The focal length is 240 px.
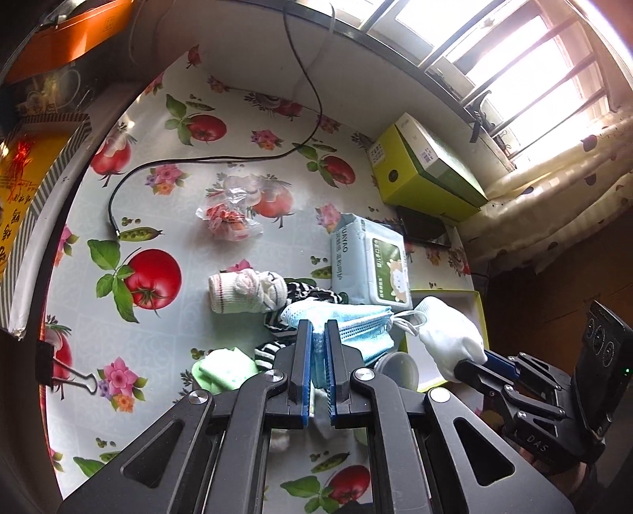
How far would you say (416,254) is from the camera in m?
0.439

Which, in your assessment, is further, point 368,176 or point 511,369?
point 368,176

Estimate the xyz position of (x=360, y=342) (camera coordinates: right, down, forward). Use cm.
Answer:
(3.0, 5.0, 15.3)

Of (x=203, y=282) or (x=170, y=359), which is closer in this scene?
(x=170, y=359)

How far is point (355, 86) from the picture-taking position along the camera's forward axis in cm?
38.3

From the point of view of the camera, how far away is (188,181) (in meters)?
0.275

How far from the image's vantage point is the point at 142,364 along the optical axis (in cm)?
18.4

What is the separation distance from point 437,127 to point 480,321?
0.456 m

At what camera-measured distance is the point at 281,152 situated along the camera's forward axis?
37.0cm

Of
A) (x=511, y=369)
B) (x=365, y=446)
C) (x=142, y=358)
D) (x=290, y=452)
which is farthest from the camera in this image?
(x=365, y=446)

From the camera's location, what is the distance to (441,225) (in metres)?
0.514

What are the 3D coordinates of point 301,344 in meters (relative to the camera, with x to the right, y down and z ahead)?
(-0.006, 0.033, 0.098)

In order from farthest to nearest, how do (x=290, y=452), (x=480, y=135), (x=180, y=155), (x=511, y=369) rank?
(x=480, y=135) > (x=180, y=155) > (x=290, y=452) > (x=511, y=369)

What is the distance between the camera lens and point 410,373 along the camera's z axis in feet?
0.852

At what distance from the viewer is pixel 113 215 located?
21.1 cm

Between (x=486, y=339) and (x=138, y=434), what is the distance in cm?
61.5

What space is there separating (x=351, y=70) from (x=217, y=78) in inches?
10.31

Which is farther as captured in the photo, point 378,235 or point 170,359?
point 378,235

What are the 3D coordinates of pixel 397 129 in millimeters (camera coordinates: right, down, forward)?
(164, -270, 411)

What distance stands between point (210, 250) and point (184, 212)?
0.059m

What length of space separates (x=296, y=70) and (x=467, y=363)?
510 millimetres

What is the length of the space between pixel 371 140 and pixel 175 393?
59.8 cm

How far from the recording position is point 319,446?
232 millimetres
